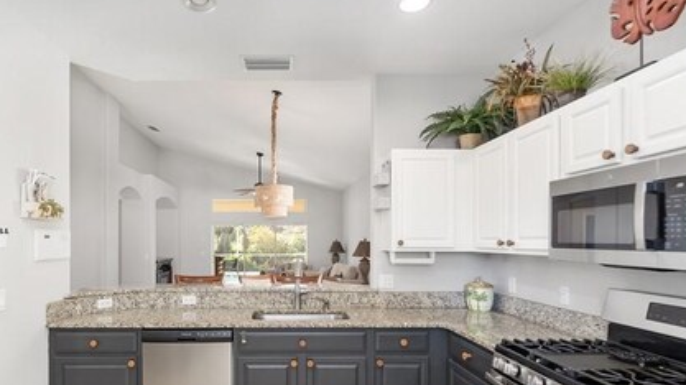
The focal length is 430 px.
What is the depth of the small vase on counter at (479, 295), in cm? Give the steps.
Edges: (478, 277), (479, 312)
Physical size ~ 25.6 cm
Apparent size = sqrt((479 - 478)**2 + (312 - 277)**2) = 35 px
Depth = focal length * physical size / apparent size = 430 * 25.6 / 35 = 314.5 cm
